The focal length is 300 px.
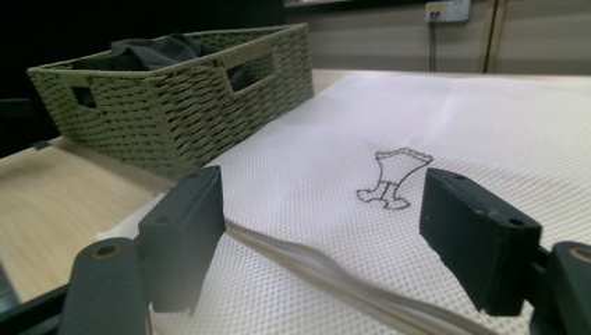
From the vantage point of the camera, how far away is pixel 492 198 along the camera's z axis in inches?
3.09

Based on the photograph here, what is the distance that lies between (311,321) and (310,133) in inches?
9.70

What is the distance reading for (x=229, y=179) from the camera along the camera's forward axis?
31.8cm

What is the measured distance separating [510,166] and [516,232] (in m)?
0.249

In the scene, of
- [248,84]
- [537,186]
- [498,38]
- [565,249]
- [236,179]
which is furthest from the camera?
[498,38]

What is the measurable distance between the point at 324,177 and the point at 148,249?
0.778 ft

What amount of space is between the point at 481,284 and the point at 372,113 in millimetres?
354

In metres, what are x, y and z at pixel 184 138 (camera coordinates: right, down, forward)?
(-0.116, -0.029, 0.317)

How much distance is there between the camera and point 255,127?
1.321ft

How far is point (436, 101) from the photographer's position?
1.346ft

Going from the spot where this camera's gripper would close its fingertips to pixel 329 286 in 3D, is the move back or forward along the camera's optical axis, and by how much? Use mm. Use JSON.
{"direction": "forward", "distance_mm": 81}

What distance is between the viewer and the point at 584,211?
21.3 cm

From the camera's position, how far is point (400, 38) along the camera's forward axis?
159.9 centimetres

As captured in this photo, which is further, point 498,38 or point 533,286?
point 498,38

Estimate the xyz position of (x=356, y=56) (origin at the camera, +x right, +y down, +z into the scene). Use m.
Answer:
(0.361, -0.651, 1.784)

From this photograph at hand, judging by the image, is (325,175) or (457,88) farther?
(457,88)

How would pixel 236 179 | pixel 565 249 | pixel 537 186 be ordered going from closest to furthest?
pixel 565 249 < pixel 537 186 < pixel 236 179

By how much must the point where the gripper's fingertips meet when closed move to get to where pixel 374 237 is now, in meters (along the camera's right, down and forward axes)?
(0.049, 0.045, 0.109)

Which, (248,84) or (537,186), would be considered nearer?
(537,186)

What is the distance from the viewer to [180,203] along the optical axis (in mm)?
77

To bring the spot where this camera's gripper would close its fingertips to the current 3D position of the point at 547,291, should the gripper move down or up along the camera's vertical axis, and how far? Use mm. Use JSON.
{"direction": "down", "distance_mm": 19}

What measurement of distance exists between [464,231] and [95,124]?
18.76 inches

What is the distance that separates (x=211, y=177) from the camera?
0.094 meters

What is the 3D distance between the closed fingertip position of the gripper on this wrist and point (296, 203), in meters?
0.161

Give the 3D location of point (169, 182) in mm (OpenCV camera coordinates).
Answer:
(-144, 17, 346)

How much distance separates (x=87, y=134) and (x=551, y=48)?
65.85 inches

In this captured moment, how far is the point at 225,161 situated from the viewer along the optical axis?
0.348 meters
